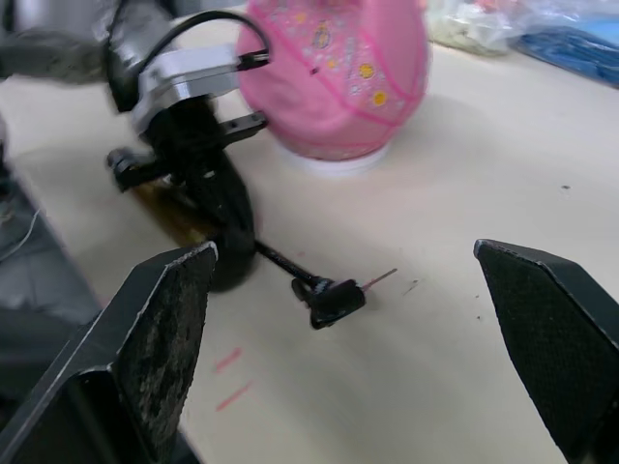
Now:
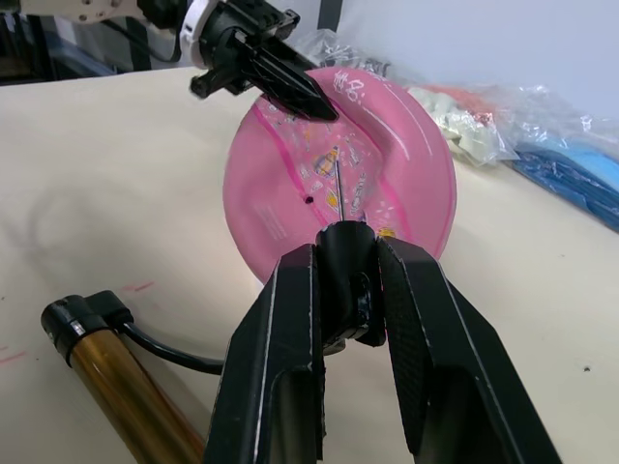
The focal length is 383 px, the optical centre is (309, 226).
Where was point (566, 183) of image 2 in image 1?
[576, 54]
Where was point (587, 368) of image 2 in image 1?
[566, 187]
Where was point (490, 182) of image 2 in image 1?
[498, 65]
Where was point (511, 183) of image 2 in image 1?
[520, 64]
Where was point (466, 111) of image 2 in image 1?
[473, 1]
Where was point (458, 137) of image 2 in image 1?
[466, 27]
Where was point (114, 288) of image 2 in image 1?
hidden
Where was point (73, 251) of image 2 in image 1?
[139, 142]
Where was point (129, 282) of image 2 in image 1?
hidden
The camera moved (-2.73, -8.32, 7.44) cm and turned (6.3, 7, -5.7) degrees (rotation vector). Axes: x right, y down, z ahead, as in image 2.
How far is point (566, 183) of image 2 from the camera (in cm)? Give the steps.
In image 1: (576, 54)
Lens distortion: small
With the camera's turn undone = (576, 54) rotated by (-6.3, -7, 5.7) degrees = (515, 135)
Disparity in x = 515 − 566 = -51 px
Pixels from centre = 515 − 309 = 206 px
Depth = (focal length × move right − pixels from centre × move ahead) ÷ disparity = (383 × (-2.73) − 206 × 7.44) ÷ (-51) = (-1045.59 − 1532.64) ÷ (-51) = -2578.23 ÷ (-51) = 50.6 cm
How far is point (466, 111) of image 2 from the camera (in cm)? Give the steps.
In image 1: (473, 1)
Lens distortion: small
With the camera's turn undone = (473, 1) rotated by (-6.3, -7, 5.7) degrees = (430, 76)
Disparity in x = 430 − 466 = -36 px
Pixels from centre = 430 − 309 = 121 px
Depth = (focal length × move right − pixels from centre × move ahead) ÷ disparity = (383 × (-2.73) − 121 × 7.44) ÷ (-36) = (-1045.59 − 900.24) ÷ (-36) = -1945.83 ÷ (-36) = 54.1 cm
